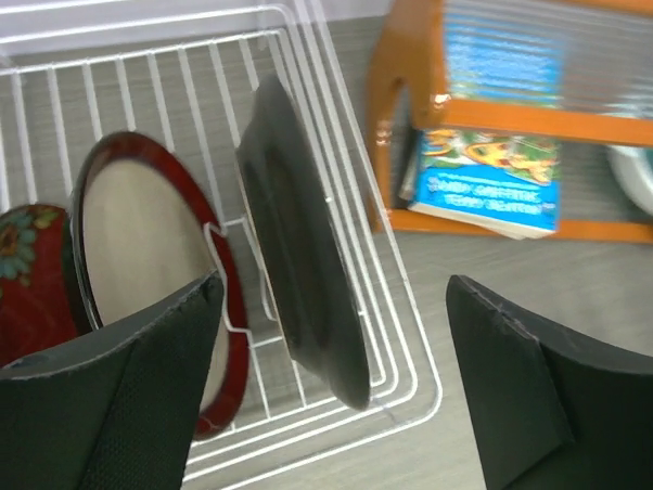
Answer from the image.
Left/right direction to push the red floral plate @ (37,322) to the dark-red-rimmed cream plate @ (141,214): right.
camera-frame move from the red floral plate @ (37,322) to the dish rack @ (181,91): 1.4 inches right, 7.9 inches up and 6.0 inches forward
Looking at the image, the dish rack @ (181,91) is positioned relative to the dark-red-rimmed cream plate @ (141,214) in this vertical direction: up.
toward the dish rack @ (181,91), the camera-relative depth direction for the dark-red-rimmed cream plate @ (141,214): farther
